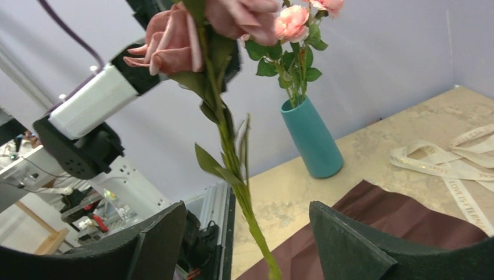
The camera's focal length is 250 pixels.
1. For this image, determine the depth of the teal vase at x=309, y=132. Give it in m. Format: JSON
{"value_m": 0.597}
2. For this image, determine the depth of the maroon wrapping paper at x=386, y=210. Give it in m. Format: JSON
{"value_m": 0.490}
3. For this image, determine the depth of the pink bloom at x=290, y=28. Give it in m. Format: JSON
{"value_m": 0.458}
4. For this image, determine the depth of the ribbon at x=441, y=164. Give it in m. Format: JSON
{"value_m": 0.519}
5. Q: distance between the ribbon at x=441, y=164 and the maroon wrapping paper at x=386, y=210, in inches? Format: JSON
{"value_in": 6.3}
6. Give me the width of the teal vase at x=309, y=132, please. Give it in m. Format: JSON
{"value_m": 0.086}
